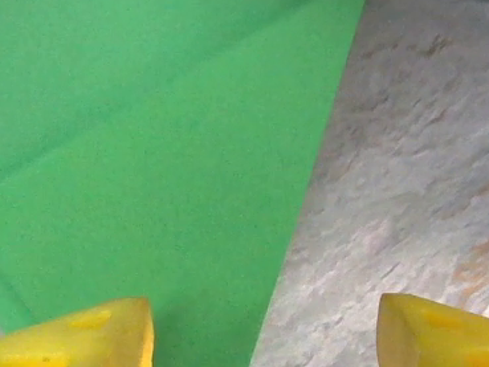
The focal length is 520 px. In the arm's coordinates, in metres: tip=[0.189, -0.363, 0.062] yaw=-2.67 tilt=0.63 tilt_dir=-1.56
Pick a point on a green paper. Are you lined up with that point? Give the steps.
Green paper: at (176, 195)
Spot straight below the gripper: (234, 301)
Error right in the picture ≈ -0.013 m
Error up in the picture ≈ 0.022 m
Picture right, in the arm's axes = (cos(yaw), sin(yaw)) = (cos(-2.67), sin(-2.67)) = (-0.891, -0.454)
Picture up, in the arm's axes = (-sin(yaw), cos(yaw)) = (0.454, -0.891)
Move = error right × picture right + error up × picture up = -0.013 × (-0.891, -0.454) + 0.022 × (0.454, -0.891) = (0.022, -0.014) m
Target = tip + move = (0.189, -0.363) + (0.022, -0.014) = (0.211, -0.377) m
Length of the move = √(0.022² + (-0.014)²) = 0.026 m
Lined up (within 0.02 m)? 0.026 ≥ 0.02, so no
